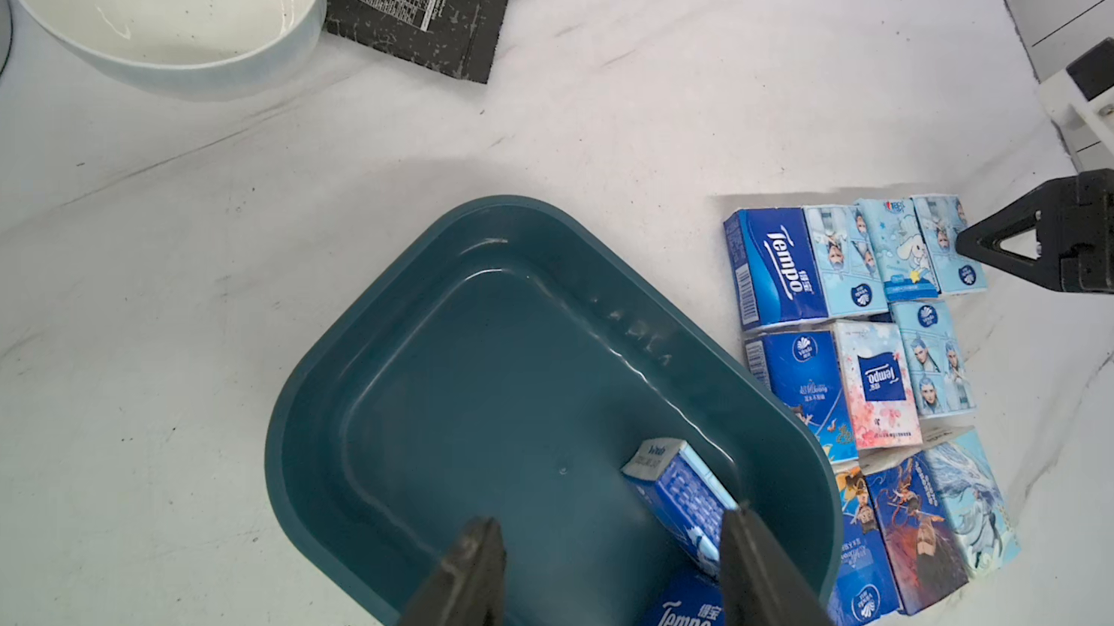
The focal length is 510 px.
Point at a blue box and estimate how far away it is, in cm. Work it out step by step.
Pixel: (766, 234)
Edges: (764, 209), (785, 323)
Size in the image = sqrt((785 - 764)**2 + (323 - 209)**2) = 116 px
True size ~ 7.0 cm
Depth = focal length * true size / size in the image = 510 * 7.0 / 116 = 30.8 cm
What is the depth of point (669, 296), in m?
0.323
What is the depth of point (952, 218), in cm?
38.8
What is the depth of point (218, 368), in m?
0.238
